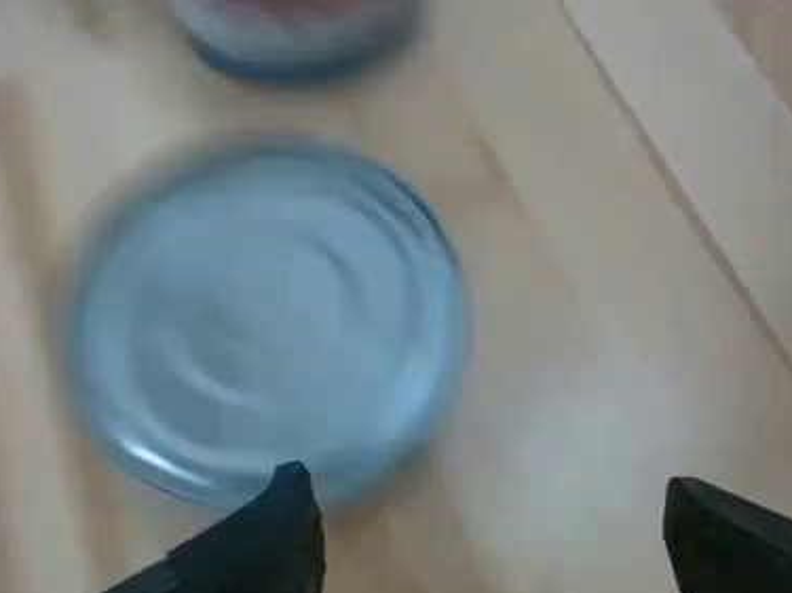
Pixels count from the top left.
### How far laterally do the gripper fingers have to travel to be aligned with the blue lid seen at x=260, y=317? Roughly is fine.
2 in left

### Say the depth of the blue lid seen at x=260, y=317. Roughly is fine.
approximately 6 in

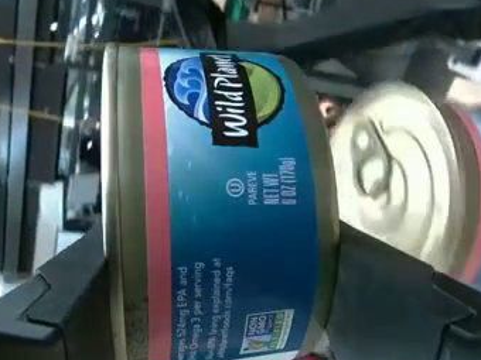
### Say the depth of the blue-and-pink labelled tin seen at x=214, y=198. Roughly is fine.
approximately 3 in

